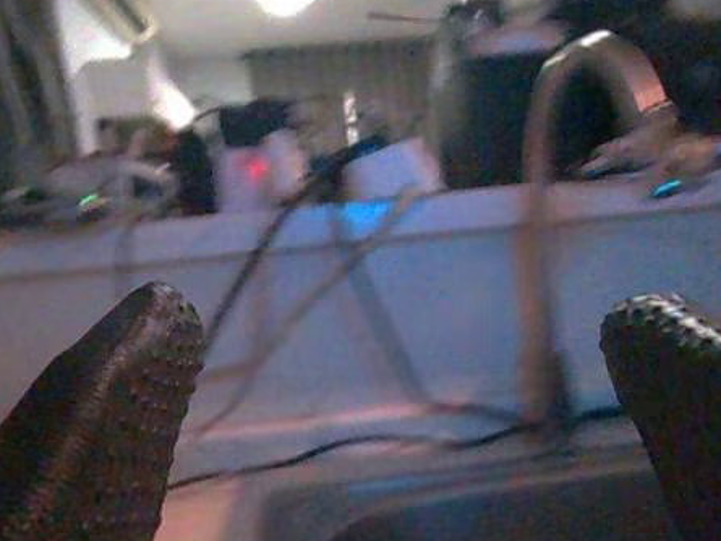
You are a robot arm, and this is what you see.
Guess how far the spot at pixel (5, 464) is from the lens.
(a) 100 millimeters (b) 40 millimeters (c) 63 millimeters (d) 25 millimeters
(c)
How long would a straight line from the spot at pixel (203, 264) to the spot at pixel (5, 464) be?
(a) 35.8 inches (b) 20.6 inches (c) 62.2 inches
(b)
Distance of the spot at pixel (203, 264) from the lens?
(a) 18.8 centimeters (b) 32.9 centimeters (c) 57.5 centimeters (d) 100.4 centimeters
(c)
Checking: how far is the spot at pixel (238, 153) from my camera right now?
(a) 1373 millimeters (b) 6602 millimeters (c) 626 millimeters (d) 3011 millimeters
(c)
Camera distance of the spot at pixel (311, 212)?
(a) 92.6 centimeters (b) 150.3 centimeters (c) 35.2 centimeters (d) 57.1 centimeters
(d)
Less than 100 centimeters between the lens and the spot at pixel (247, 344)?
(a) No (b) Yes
(b)
